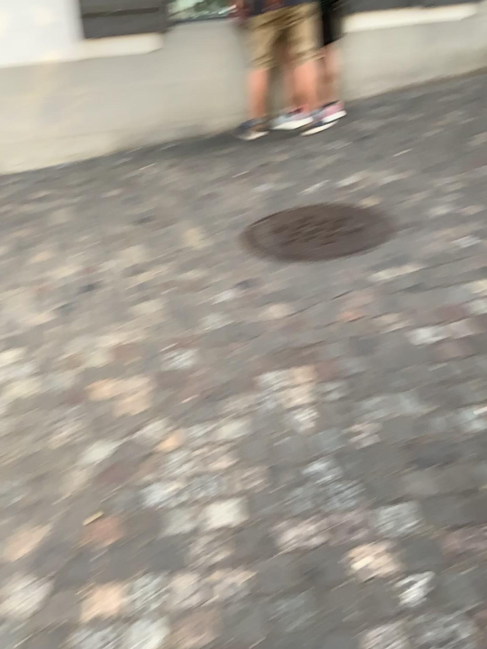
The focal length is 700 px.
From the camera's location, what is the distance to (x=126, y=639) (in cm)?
151

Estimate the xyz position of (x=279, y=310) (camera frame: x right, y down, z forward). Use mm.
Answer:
(139, -55, 2714)

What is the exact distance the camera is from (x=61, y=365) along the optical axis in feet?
8.12

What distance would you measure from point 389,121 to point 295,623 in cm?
405

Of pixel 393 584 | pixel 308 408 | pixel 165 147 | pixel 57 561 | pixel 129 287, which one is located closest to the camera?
pixel 393 584

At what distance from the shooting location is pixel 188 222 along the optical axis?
359 cm

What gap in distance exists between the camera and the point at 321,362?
7.82 ft

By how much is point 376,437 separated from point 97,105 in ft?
12.0

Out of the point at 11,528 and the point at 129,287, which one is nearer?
the point at 11,528

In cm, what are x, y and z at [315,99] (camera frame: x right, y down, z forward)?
(50, -159, 485)

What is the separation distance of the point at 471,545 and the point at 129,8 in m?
4.15

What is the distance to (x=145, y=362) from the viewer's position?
8.11ft

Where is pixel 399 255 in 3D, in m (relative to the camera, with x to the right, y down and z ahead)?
(0.67, -0.30, 3.01)

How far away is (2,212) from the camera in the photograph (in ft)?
13.0

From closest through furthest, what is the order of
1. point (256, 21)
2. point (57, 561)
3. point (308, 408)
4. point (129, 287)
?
point (57, 561) → point (308, 408) → point (129, 287) → point (256, 21)

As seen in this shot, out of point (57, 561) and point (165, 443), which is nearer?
point (57, 561)

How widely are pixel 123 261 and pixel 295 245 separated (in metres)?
0.81

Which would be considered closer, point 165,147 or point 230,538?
point 230,538

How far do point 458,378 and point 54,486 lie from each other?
1268 mm

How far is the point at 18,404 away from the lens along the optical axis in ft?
7.46

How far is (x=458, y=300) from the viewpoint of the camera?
263 centimetres

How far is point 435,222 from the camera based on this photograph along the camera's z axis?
10.7ft

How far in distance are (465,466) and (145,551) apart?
869mm
